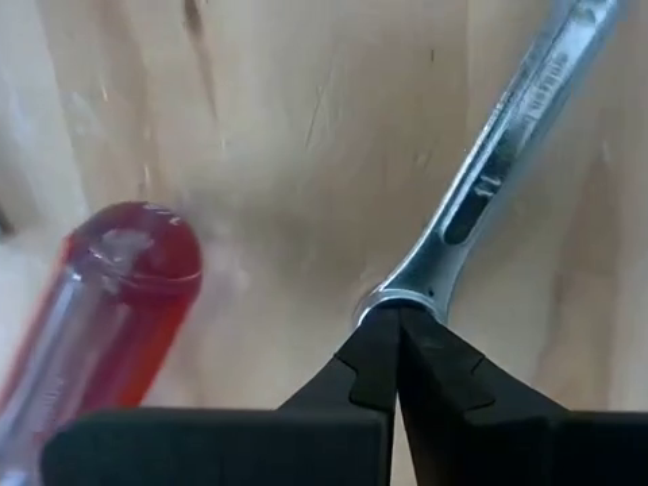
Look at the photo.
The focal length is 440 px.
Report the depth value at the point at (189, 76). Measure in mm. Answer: Depth: 84 mm.
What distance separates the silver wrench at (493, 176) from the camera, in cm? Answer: 8.2 cm from the camera.
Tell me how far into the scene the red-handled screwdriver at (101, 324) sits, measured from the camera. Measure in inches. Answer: Estimated at 3.3 in.
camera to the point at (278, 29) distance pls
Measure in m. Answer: Looks like 0.079 m.
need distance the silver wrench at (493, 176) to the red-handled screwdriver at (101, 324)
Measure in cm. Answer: My estimate is 7.9 cm.
